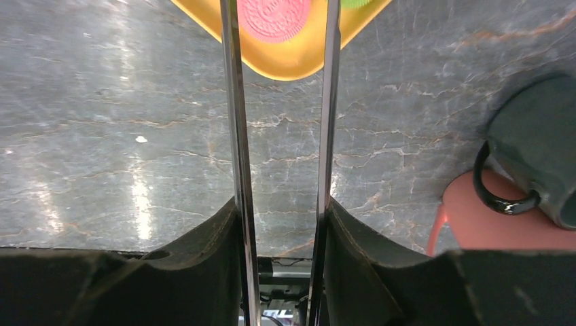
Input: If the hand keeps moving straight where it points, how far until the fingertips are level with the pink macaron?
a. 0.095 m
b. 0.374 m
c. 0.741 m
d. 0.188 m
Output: a. 0.095 m
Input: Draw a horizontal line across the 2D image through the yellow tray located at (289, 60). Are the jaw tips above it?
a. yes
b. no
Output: b. no
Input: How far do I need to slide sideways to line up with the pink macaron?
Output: left: 0.006 m
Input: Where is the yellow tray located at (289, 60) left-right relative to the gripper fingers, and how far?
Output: right: 0.004 m
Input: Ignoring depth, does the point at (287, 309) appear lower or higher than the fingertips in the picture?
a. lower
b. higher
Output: a. lower
